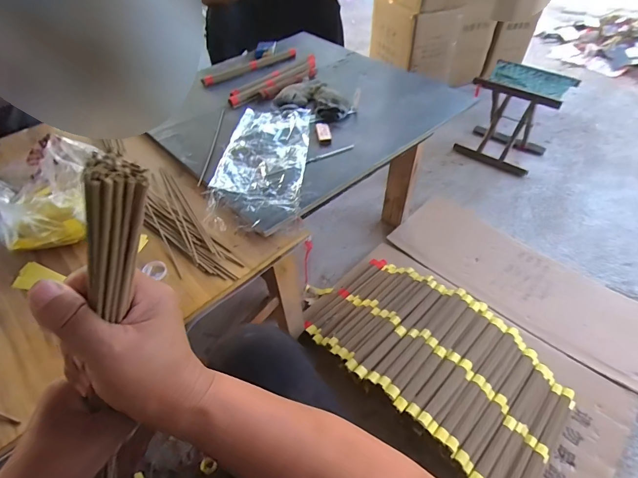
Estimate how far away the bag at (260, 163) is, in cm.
73.3
